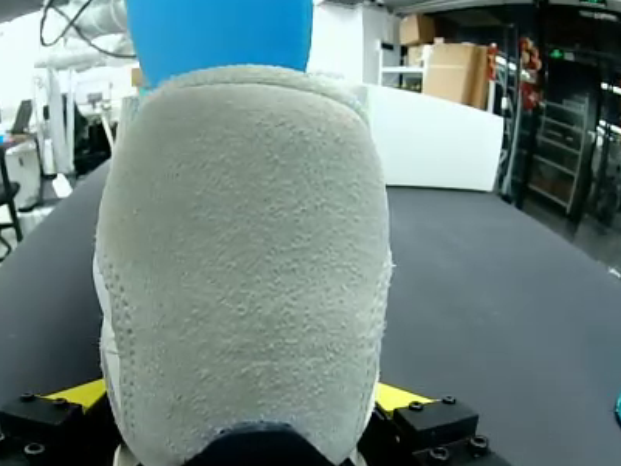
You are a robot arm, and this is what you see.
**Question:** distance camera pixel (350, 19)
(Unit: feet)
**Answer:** About 13.7 feet

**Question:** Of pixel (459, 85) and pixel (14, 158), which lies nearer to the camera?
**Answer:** Pixel (14, 158)

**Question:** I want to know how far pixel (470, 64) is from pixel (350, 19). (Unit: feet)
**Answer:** About 7.5 feet

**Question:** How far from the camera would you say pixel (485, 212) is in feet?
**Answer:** About 1.4 feet

